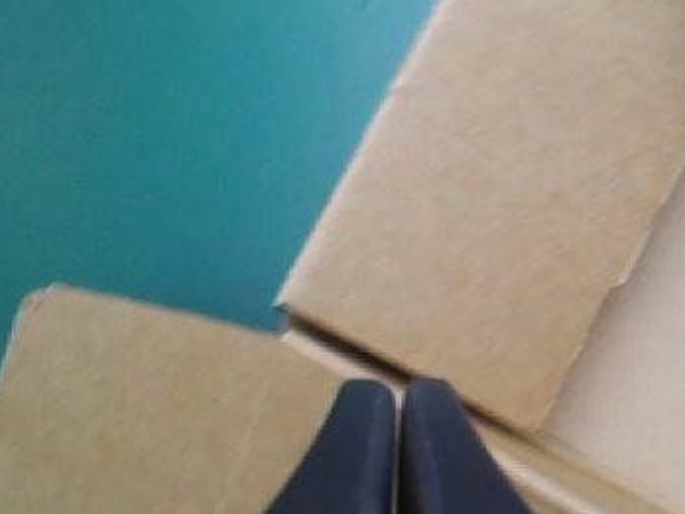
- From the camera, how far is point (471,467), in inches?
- Point (471,467) sits about 3.8 in away.
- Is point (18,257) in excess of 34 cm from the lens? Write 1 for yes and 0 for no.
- 1
